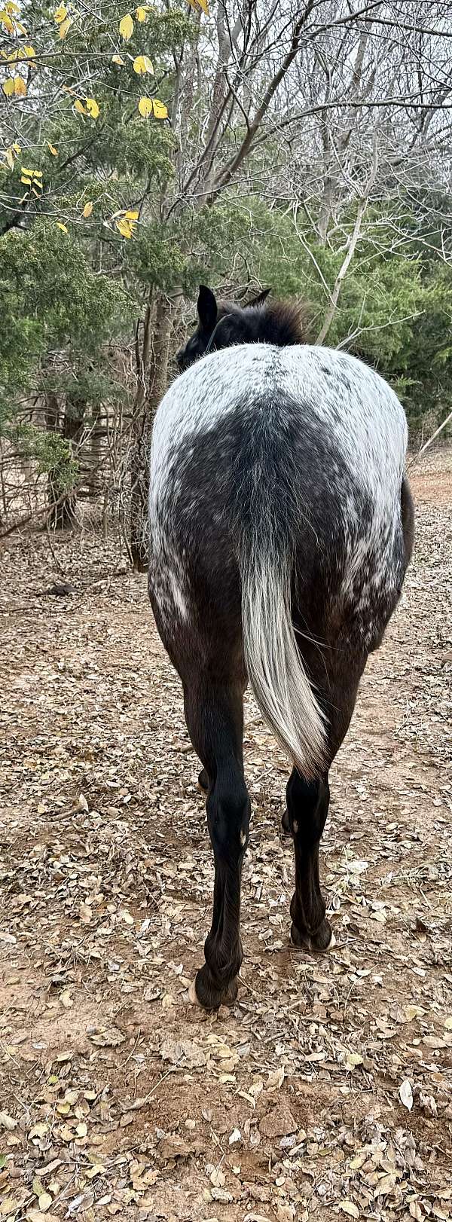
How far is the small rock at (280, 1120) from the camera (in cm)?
179.9
